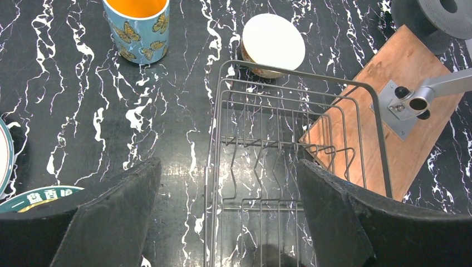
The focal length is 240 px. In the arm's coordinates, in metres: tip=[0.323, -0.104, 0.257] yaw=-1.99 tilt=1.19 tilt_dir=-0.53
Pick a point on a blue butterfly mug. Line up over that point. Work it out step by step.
Blue butterfly mug: at (136, 48)
Going straight down, the gripper lands at: (188, 191)
Gap right in the picture ≈ -0.094 m
Gap up in the picture ≈ 0.199 m
Picture right, in the arm's axes = (cos(yaw), sin(yaw)) = (cos(-1.99), sin(-1.99)) = (-0.407, -0.913)
Picture up, in the arm's axes = (-sin(yaw), cos(yaw)) = (0.913, -0.407)
Move = gap right · picture right + gap up · picture up = -0.094 · (-0.407, -0.913) + 0.199 · (0.913, -0.407) = (0.220, 0.005) m
Goal = tip + move = (0.323, -0.104) + (0.220, 0.005) = (0.543, -0.099) m
Distance to move = √(0.220² + 0.005²) = 0.220 m
Lined up already (within 0.02 m)? 0.220 ≥ 0.02, so no
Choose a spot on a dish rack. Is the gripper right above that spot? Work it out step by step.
Dish rack: at (268, 111)
Going straight down, the gripper lands at: (188, 191)
Gap right in the picture ≈ 0.135 m
Gap up in the picture ≈ 0.146 m
Picture right, in the arm's axes = (cos(yaw), sin(yaw)) = (cos(-1.99), sin(-1.99)) = (-0.407, -0.913)
Picture up, in the arm's axes = (-sin(yaw), cos(yaw)) = (0.913, -0.407)
Move = gap right · picture right + gap up · picture up = 0.135 · (-0.407, -0.913) + 0.146 · (0.913, -0.407) = (0.078, -0.183) m
Goal = tip + move = (0.323, -0.104) + (0.078, -0.183) = (0.401, -0.287) m
Distance to move = √(0.078² + (-0.183)²) = 0.199 m
Lined up (within 0.02 m)? 0.199 ≥ 0.02, so no
